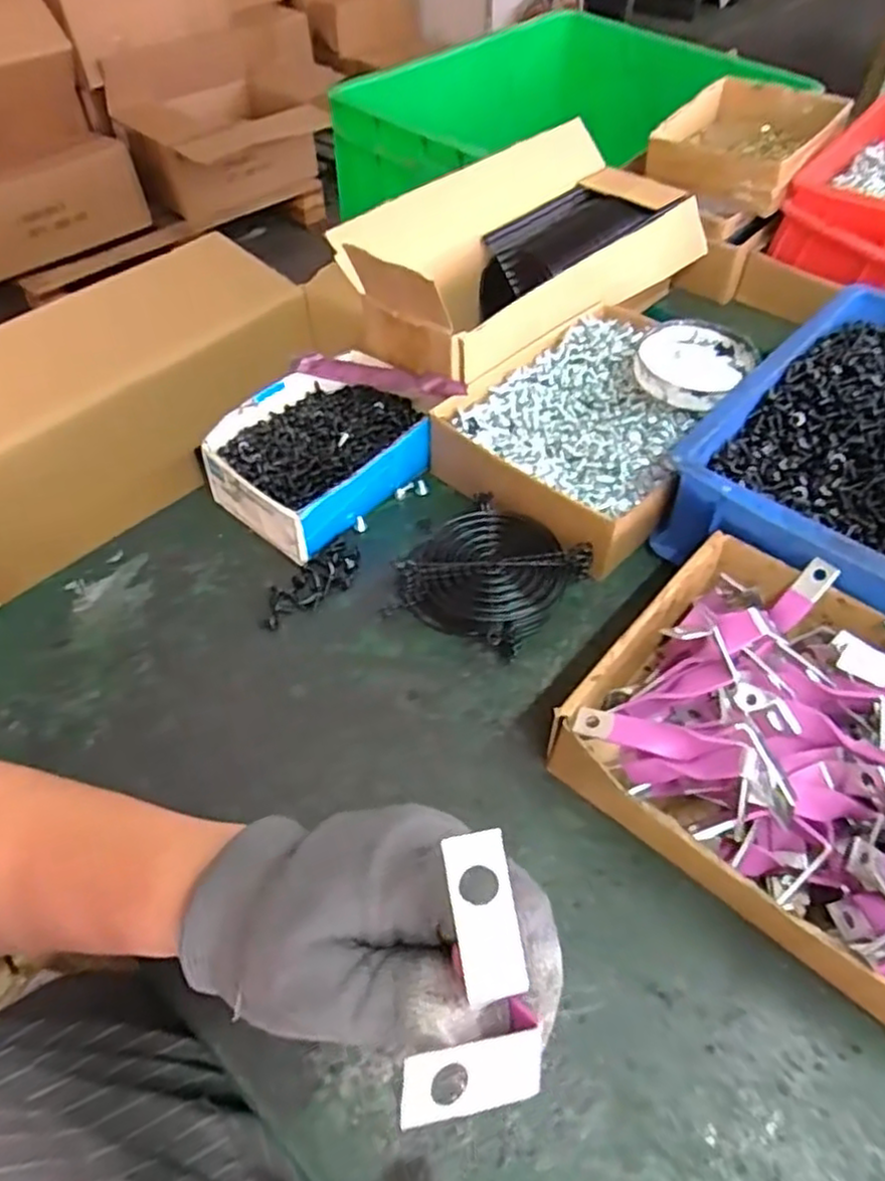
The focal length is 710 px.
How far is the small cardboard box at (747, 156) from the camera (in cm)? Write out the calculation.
Endpoints: (645, 173), (850, 102)
True size ≈ 21.4 cm
Apparent size = √((850 - 645)² + (173 - 102)²) = 217 px
Distance = focal length · true size / apparent size = 710 · 21.4 / 217 = 70.0 cm
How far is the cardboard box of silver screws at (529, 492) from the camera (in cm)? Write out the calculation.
Endpoints: (602, 306), (600, 580)
True size ≈ 20.3 cm
Apparent size = √((602 - 600)² + (580 - 306)²) = 274 px
Distance = focal length · true size / apparent size = 710 · 20.3 / 274 = 52.6 cm
